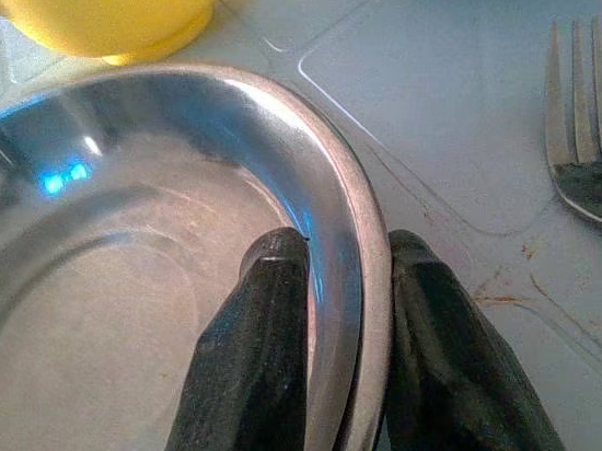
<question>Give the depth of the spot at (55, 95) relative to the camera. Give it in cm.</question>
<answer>15.4</answer>
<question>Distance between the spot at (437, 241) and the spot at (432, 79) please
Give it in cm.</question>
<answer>5.9</answer>
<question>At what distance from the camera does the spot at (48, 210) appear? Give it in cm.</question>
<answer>15.5</answer>
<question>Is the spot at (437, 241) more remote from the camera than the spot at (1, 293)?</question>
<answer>no</answer>
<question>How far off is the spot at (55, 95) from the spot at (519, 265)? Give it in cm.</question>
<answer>15.6</answer>
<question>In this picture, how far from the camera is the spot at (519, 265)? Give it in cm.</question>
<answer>10.8</answer>
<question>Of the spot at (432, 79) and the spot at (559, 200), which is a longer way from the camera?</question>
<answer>spot at (432, 79)</answer>
